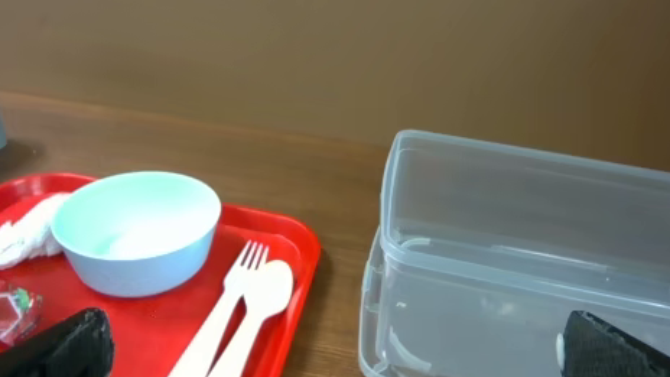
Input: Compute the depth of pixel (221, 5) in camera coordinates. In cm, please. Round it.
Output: Approximately 55 cm
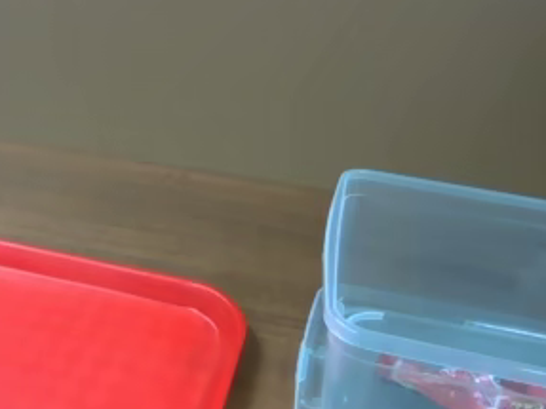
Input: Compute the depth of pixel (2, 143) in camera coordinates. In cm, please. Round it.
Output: Approximately 63 cm
